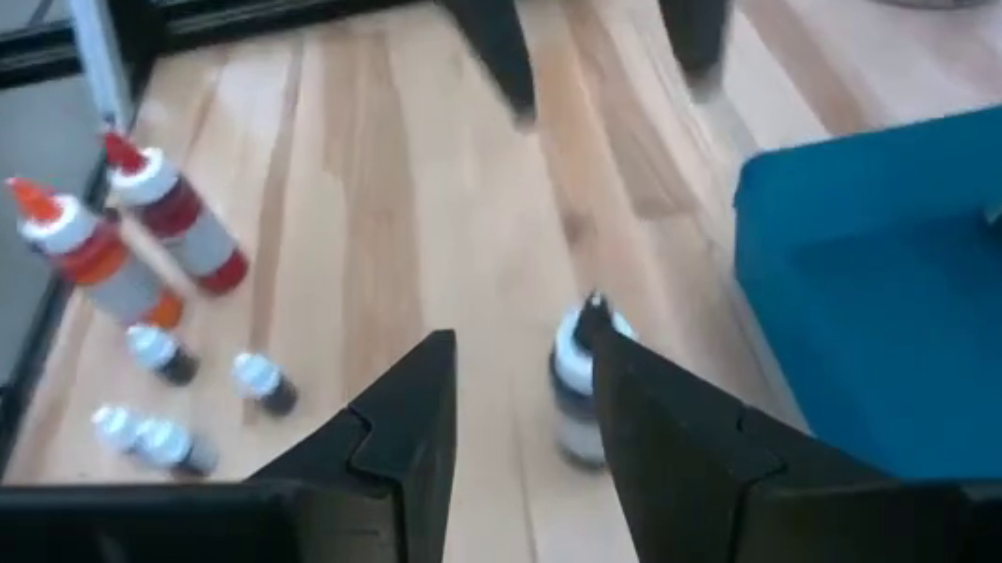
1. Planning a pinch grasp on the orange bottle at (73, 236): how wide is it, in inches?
approx. 1.3 inches
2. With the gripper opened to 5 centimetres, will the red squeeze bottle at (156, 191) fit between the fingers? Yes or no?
yes
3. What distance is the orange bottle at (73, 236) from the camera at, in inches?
approx. 11.7 inches
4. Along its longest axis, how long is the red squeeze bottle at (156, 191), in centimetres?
approx. 11.3 centimetres
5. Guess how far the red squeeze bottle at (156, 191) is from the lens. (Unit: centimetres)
approx. 31.0 centimetres
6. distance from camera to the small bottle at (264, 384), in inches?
approx. 11.6 inches
